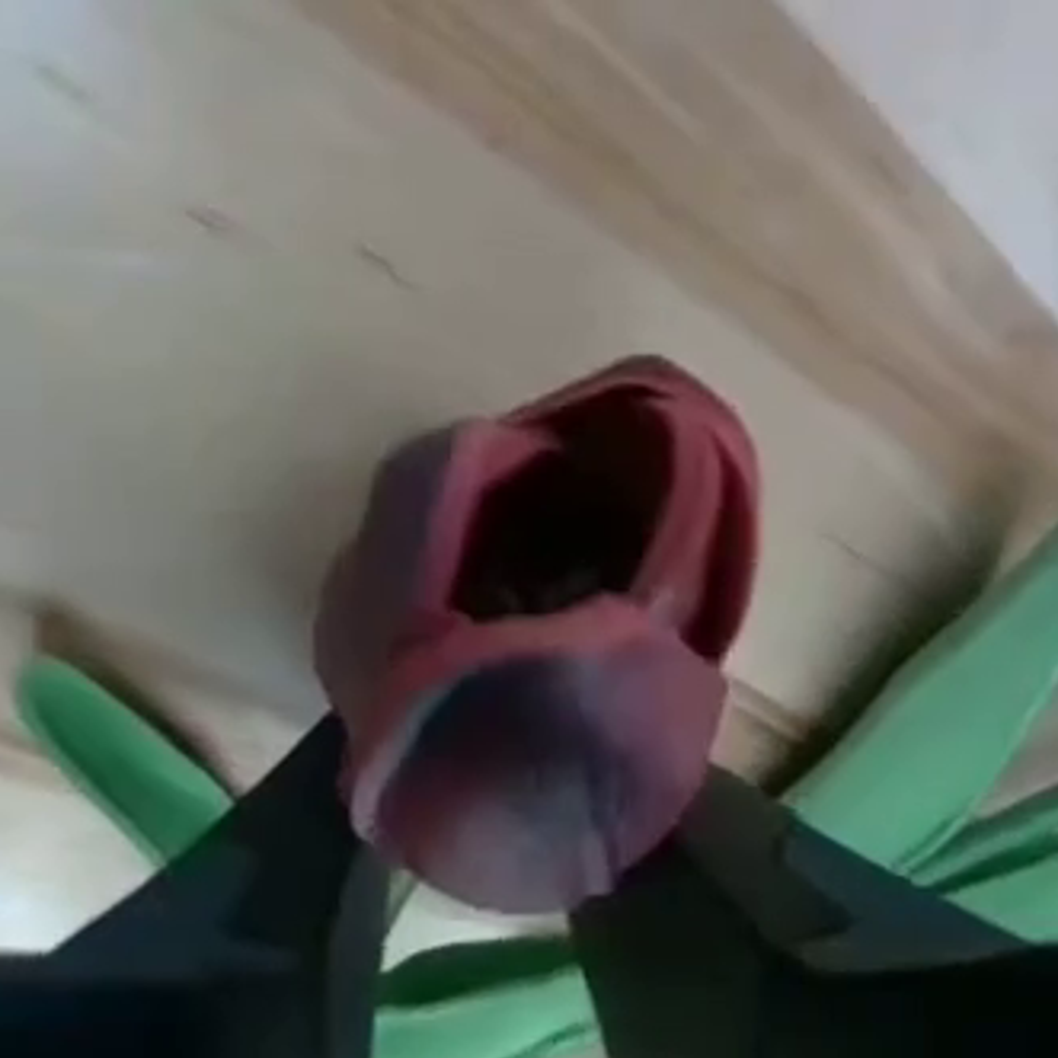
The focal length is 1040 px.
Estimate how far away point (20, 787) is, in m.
0.11
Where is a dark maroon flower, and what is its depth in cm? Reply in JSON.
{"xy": [544, 564], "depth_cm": 8.1}
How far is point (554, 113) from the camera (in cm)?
6.7
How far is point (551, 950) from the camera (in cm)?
13.1
